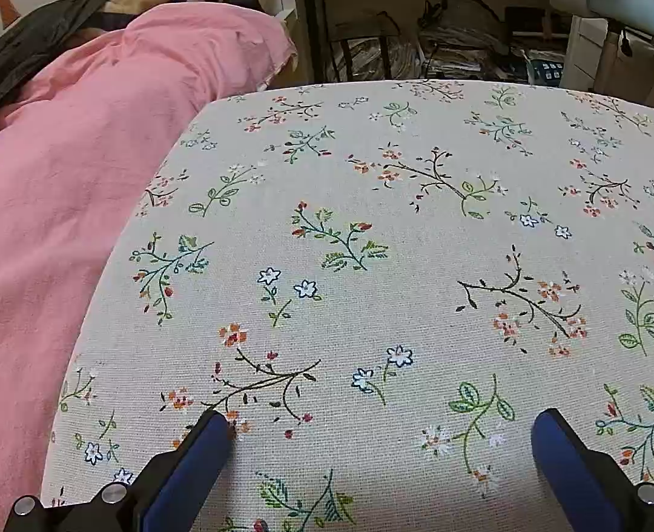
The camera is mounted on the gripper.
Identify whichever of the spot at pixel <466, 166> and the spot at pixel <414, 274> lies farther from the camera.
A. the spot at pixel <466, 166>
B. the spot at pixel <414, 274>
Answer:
A. the spot at pixel <466, 166>
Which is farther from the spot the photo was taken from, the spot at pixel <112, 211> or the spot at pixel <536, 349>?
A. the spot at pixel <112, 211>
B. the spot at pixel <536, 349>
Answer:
A. the spot at pixel <112, 211>
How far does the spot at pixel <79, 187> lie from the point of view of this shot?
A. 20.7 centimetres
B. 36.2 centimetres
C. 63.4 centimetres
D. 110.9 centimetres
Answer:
A. 20.7 centimetres
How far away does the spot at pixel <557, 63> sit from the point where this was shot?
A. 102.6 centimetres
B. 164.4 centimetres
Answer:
A. 102.6 centimetres
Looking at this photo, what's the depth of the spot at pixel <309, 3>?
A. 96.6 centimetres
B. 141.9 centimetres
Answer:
A. 96.6 centimetres
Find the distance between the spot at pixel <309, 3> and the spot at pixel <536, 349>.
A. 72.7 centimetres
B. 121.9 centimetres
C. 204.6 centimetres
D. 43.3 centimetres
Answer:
B. 121.9 centimetres
